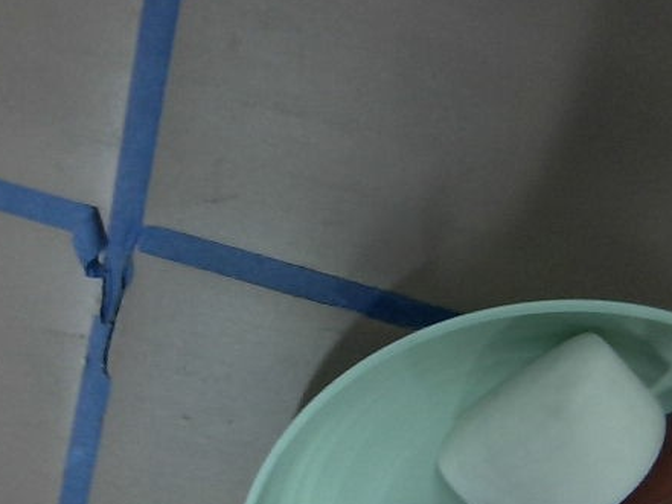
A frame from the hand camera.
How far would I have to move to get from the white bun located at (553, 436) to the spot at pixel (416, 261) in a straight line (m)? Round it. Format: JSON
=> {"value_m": 0.07}
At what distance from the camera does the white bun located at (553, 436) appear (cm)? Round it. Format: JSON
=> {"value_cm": 19}
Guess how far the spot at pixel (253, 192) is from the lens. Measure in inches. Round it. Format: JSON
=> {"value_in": 9}
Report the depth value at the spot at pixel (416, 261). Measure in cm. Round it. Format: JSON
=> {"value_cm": 22}
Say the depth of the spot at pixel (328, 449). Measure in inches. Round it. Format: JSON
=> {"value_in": 9}
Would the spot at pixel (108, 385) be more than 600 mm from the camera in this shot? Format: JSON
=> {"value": false}
